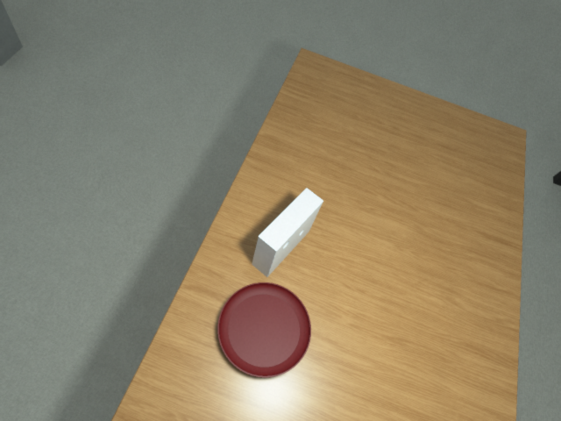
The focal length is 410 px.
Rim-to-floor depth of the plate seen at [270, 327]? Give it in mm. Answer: 15 millimeters.
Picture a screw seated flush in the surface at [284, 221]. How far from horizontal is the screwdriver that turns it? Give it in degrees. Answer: 90°.
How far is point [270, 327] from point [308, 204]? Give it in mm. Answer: 260 millimeters.
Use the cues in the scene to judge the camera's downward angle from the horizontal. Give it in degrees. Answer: 59°.
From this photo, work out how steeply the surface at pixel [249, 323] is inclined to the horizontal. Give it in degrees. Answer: 0°.
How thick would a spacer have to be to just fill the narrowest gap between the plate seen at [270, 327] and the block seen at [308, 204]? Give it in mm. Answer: 19 millimeters.
